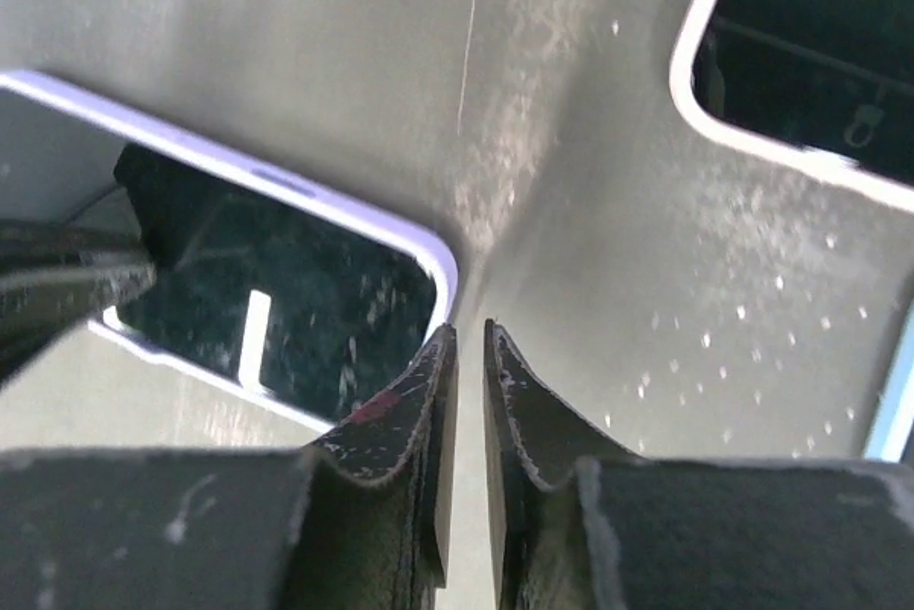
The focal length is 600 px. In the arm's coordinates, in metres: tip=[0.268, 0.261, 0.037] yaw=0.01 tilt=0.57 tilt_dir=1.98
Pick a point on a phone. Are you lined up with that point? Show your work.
Phone: at (298, 295)
Where the gripper would land: (491, 302)
Error right in the image ≈ -0.053 m
Error up in the image ≈ 0.001 m
Image right, in the arm's axes = (cos(yaw), sin(yaw)) = (cos(0.01), sin(0.01)) = (1.000, 0.010)
Image up, in the arm's axes = (-sin(yaw), cos(yaw)) = (-0.010, 1.000)
Move = error right · image right + error up · image up = -0.053 · (1.000, 0.010) + 0.001 · (-0.010, 1.000) = (-0.053, 0.000) m
Goal = tip + move = (0.268, 0.261) + (-0.053, 0.000) = (0.215, 0.261) m
Distance to move = √((-0.053)² + 0.000²) = 0.053 m
Lined up (within 0.02 m)? 0.053 ≥ 0.02, so no
